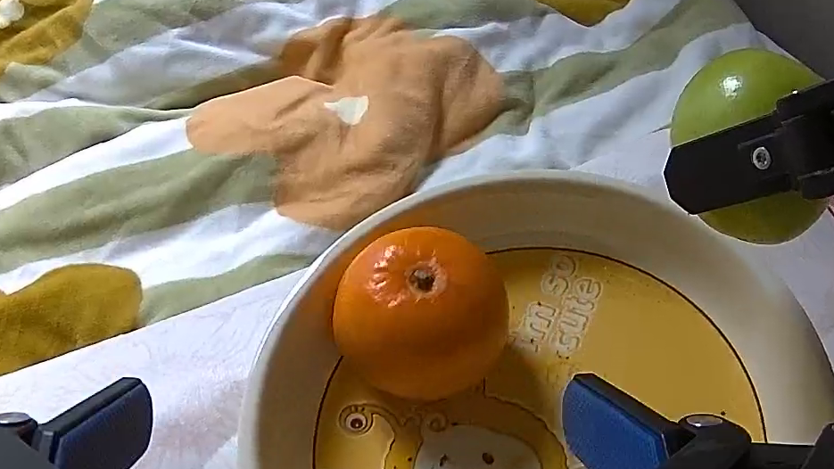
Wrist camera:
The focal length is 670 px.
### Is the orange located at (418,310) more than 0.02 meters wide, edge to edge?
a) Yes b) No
a

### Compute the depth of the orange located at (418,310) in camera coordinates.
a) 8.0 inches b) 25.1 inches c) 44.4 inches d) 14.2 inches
a

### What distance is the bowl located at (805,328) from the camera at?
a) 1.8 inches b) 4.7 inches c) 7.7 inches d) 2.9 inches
c

